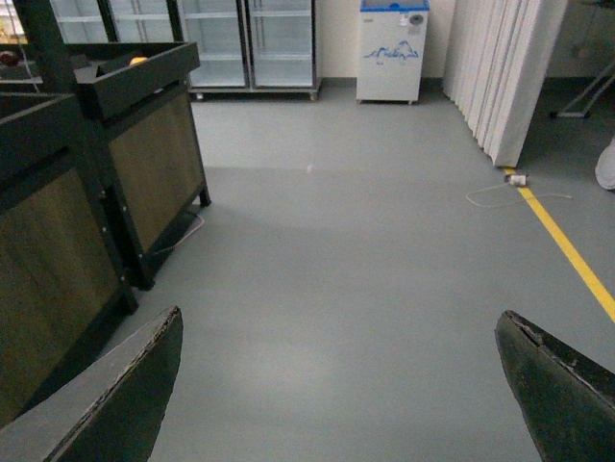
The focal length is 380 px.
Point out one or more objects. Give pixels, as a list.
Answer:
- small orange fruit (139, 60)
- loose cable (496, 206)
- white folding screen (500, 78)
- white-and-blue cooler (393, 49)

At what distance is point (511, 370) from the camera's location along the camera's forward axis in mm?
93

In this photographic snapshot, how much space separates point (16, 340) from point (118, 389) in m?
1.01

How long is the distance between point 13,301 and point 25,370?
0.17 meters

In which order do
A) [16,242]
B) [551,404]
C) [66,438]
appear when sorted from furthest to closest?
1. [16,242]
2. [551,404]
3. [66,438]

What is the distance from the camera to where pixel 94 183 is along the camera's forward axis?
3.513 feet

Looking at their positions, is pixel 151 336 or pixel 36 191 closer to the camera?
pixel 151 336

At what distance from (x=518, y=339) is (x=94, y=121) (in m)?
1.21

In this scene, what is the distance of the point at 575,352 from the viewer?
8.1 centimetres

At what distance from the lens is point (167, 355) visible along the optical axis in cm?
8.9

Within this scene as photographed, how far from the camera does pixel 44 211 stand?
910mm

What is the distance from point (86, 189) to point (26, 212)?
0.20 m

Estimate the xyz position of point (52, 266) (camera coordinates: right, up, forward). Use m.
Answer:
(-0.629, -0.075, 0.935)

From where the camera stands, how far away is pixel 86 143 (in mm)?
1031

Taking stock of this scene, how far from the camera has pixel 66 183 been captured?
3.203 ft

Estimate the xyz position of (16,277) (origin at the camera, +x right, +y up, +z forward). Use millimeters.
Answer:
(-648, -93, 844)

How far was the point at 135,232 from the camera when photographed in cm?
122.2

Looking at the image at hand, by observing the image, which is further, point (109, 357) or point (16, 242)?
point (16, 242)
